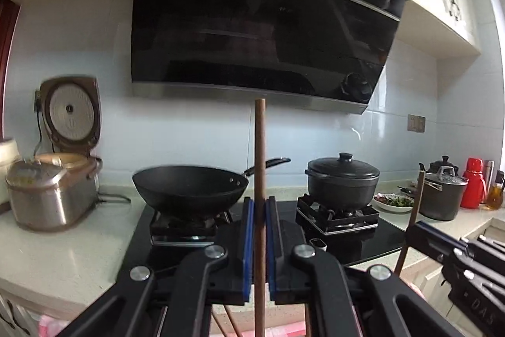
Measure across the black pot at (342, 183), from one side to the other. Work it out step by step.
True size: about 17.0 cm
Edge pixels: (325, 207), (352, 158)
Size in pixels = sqrt((352 - 325)^2 + (207 - 158)^2) = 56 px
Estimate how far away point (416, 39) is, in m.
1.026
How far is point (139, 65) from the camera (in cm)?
66.6
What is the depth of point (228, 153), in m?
0.936
